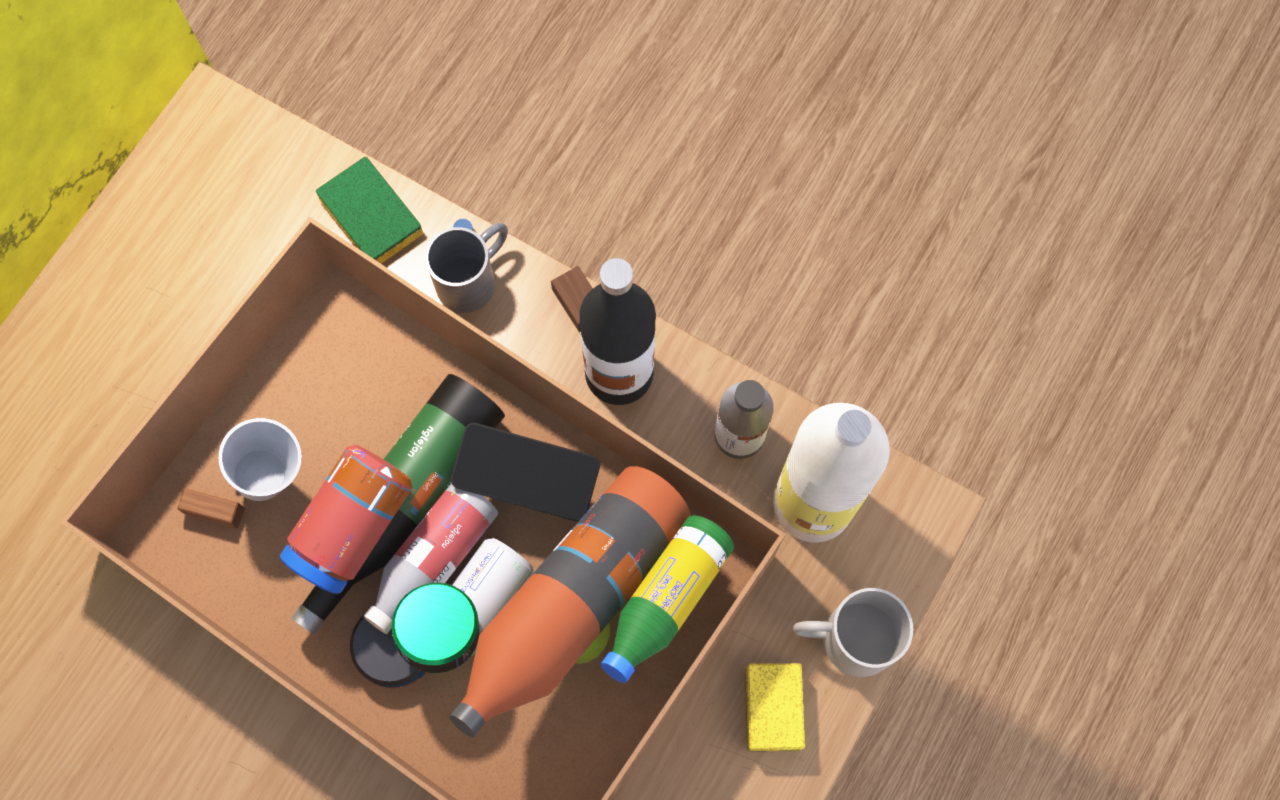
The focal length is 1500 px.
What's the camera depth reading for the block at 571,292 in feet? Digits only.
5.4
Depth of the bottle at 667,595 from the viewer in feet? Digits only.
4.7
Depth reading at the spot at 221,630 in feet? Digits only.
5.0
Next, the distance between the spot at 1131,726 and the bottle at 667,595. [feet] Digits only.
3.9
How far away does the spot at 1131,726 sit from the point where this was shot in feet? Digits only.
7.7
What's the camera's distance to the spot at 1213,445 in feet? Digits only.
8.1
